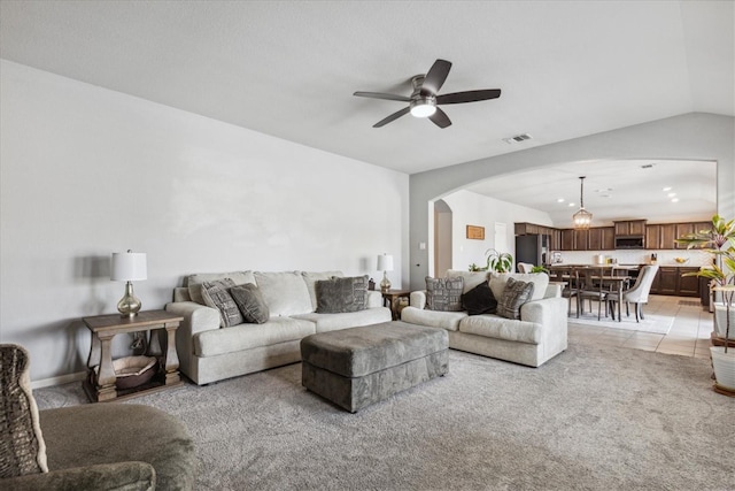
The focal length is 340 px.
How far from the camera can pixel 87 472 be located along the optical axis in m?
0.89

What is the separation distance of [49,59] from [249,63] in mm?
1654

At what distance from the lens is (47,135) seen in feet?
10.0

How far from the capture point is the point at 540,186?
24.7ft

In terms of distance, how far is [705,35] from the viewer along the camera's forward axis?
7.95 feet

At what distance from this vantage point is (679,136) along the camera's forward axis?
3873 millimetres

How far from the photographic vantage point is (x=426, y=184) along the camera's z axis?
6398mm

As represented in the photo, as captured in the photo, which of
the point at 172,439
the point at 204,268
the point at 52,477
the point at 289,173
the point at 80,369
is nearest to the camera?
the point at 52,477

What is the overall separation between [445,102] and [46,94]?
11.6 feet

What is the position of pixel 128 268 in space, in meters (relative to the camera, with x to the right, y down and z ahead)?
(-2.08, 0.20, 2.99)

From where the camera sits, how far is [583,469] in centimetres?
186

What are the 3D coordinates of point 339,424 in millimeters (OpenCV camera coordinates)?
(-191, 1216, 2338)

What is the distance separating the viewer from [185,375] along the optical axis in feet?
10.7

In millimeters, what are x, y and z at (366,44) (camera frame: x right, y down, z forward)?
(-4, -1522, 2609)

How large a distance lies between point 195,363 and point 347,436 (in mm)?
1627

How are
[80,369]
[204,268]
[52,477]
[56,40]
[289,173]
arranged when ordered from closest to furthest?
[52,477]
[56,40]
[80,369]
[204,268]
[289,173]

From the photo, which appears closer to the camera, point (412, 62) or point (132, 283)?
point (412, 62)

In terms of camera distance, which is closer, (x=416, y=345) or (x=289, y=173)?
(x=416, y=345)

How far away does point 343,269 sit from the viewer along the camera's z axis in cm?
554

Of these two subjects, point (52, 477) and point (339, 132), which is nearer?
point (52, 477)

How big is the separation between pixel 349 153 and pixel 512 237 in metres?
6.38

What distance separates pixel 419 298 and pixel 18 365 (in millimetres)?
4050

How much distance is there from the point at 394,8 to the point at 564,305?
3.60 m
